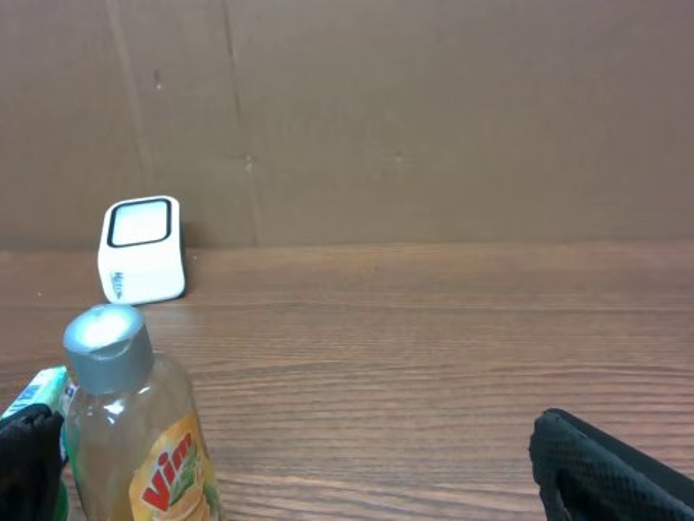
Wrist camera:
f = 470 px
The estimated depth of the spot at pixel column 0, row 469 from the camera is 7.2 centimeters.
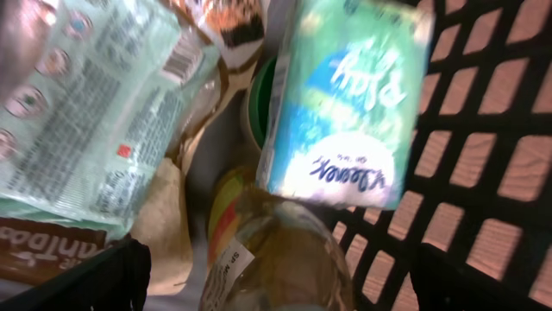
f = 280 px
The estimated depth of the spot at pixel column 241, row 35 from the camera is 17.6 centimeters.
